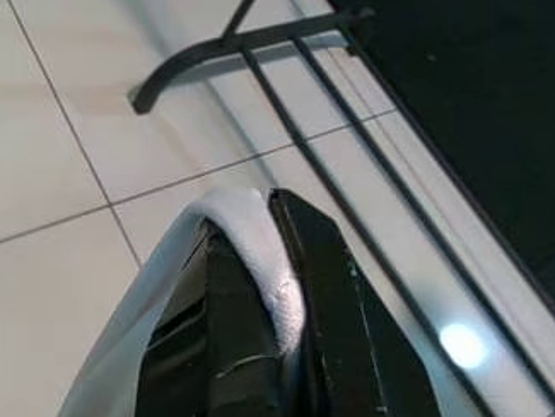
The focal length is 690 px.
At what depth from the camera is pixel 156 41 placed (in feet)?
3.397

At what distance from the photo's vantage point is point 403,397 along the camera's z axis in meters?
0.073

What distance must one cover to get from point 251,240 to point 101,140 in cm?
87.3

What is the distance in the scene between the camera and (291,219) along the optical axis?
0.304 ft

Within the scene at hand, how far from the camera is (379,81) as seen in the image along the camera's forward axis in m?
1.189

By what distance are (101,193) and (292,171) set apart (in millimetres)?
290

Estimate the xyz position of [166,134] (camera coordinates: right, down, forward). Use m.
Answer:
(-0.157, -0.106, 0.966)

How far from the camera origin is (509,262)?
111.0cm

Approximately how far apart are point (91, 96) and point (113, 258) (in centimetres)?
24.3

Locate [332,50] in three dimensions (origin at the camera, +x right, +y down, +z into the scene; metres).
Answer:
(0.093, -0.272, 1.184)

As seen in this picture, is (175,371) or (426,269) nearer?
(175,371)

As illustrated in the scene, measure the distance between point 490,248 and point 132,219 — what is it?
1.824ft

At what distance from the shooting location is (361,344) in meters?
0.076

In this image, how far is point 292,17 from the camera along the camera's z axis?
118.6cm

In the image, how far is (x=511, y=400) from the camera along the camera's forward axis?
0.990 metres

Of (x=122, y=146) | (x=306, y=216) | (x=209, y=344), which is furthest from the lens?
(x=122, y=146)

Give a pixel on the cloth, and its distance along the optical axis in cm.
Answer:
(243, 234), 8.5 cm

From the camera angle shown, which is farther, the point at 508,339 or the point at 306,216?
the point at 508,339
